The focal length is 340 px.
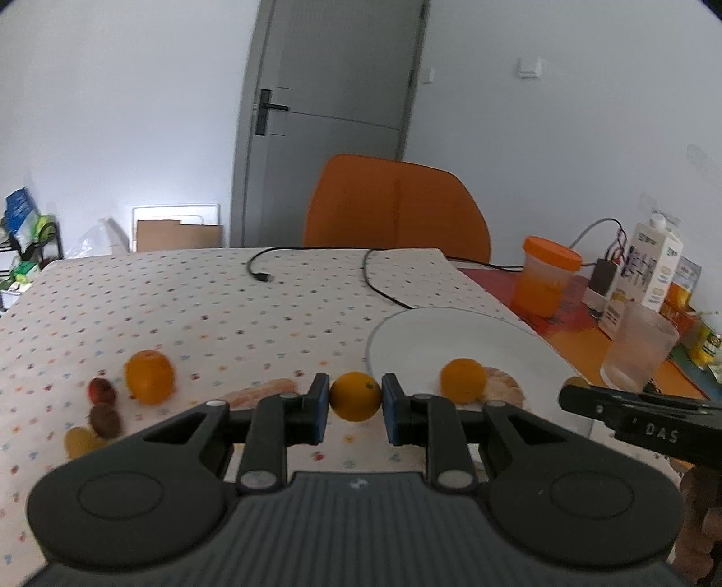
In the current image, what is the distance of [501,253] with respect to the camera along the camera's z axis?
112.0 cm

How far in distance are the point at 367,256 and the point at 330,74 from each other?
1.329 metres

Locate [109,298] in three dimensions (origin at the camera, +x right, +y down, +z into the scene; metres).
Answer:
(-0.296, -0.005, 0.318)

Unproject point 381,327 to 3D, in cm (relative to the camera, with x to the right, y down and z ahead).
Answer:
(1.9, 2.2, 29.2)

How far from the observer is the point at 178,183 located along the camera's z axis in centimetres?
138.7

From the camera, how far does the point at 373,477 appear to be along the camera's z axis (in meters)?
0.060

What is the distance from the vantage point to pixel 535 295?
0.469 metres

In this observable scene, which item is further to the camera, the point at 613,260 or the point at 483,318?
the point at 613,260

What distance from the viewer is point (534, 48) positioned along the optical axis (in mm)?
798

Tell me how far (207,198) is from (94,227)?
1.929 ft

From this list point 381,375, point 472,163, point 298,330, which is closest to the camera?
point 381,375

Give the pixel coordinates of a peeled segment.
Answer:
(266, 391)

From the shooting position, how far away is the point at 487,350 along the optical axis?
32.9cm

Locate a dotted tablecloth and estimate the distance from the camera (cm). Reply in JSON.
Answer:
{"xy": [181, 307], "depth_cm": 33.1}

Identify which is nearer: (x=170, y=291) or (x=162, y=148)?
(x=170, y=291)

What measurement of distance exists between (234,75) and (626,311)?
167.4 cm

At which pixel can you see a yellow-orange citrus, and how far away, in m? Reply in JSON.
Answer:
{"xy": [355, 396], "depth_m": 0.136}

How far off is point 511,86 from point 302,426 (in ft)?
4.278

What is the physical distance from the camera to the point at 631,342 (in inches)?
11.61

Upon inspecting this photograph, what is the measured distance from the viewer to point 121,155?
1.196 meters
